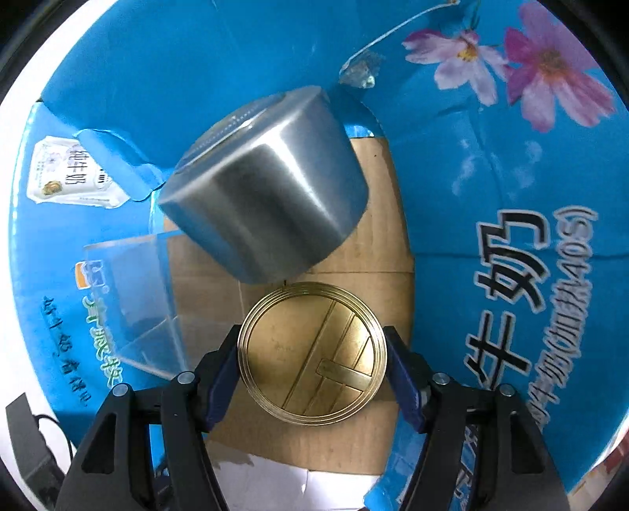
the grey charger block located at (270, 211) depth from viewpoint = Not in view
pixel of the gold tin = (312, 353)
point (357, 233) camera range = 12.8 centimetres
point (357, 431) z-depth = 14.5 centimetres
